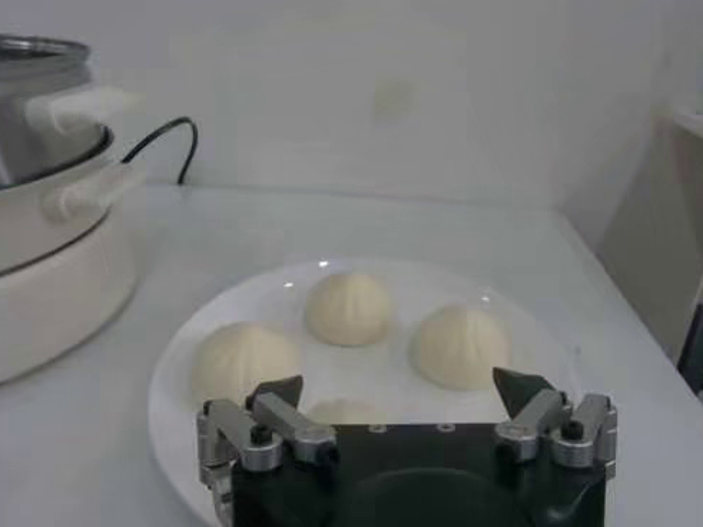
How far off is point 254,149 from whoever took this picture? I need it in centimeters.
~70.0 centimeters

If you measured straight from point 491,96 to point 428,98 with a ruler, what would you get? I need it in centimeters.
~8.4 centimeters

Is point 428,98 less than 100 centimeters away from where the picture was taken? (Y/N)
Y

